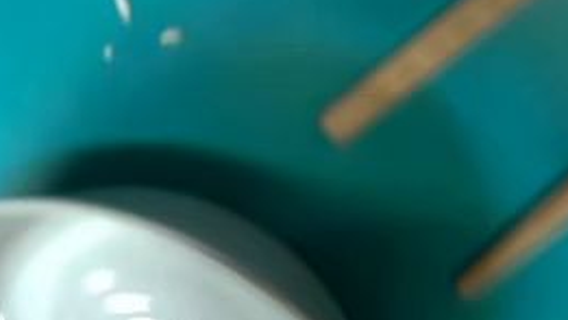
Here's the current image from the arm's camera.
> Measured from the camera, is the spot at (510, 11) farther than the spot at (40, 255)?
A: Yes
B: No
B
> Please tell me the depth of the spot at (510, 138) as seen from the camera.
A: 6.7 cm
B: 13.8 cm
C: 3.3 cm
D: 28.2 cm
B
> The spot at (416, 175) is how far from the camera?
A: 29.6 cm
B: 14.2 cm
B
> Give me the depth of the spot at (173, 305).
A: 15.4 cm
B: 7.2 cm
A
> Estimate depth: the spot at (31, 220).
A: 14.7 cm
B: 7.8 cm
A
